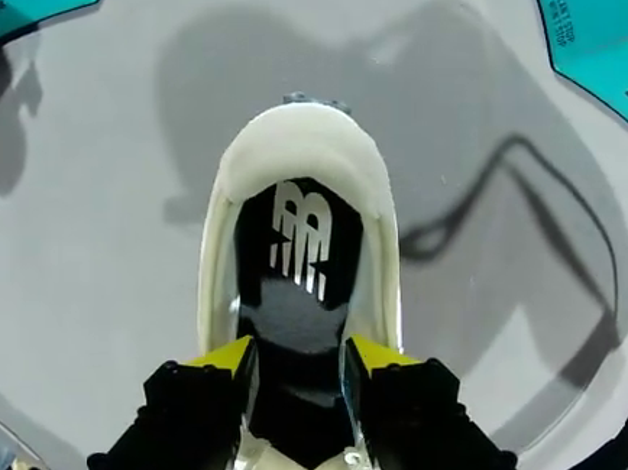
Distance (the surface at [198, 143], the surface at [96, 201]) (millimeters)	90
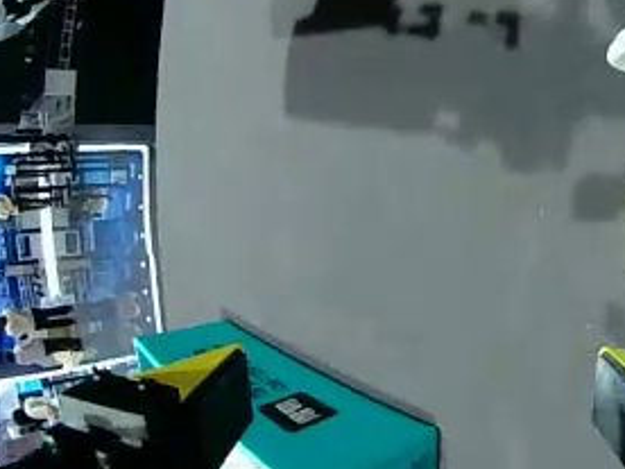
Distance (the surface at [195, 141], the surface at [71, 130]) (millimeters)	1759
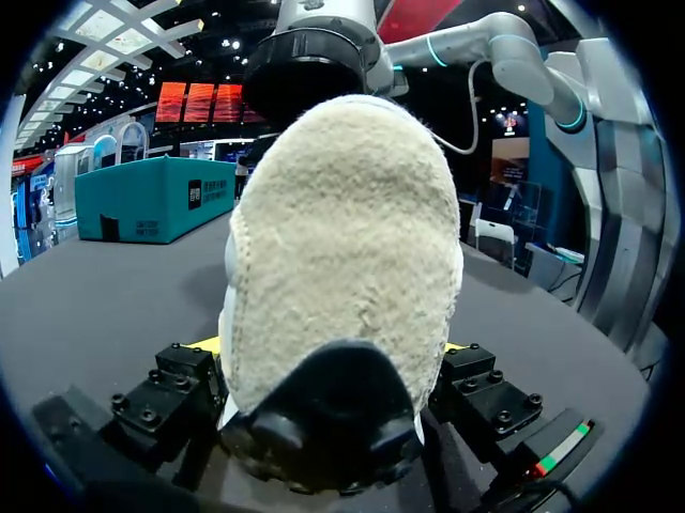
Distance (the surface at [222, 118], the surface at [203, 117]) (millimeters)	512
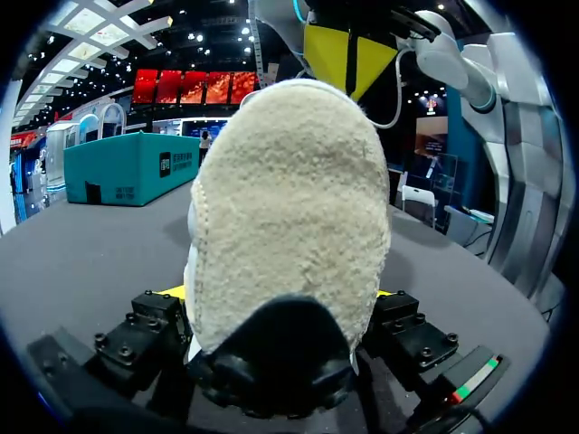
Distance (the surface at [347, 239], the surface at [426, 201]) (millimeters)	2057
